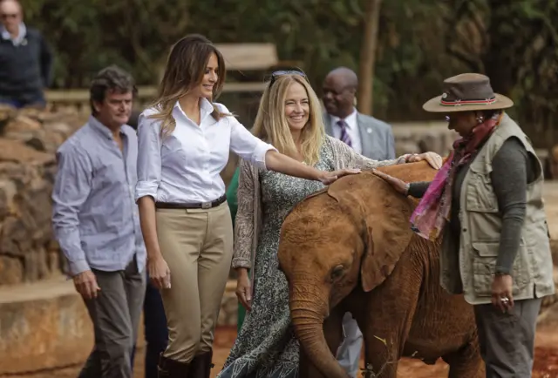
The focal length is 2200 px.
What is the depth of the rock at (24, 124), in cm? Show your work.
Opposite edges: (2, 127), (41, 125)
Actual size ≈ 34.2 cm
Size in the image = √((41 - 2)² + (127 - 125)²) = 39 px
Distance from the camera = focal length × actual size / size in the image = 2200 × 34.2 / 39 = 1929.2 cm
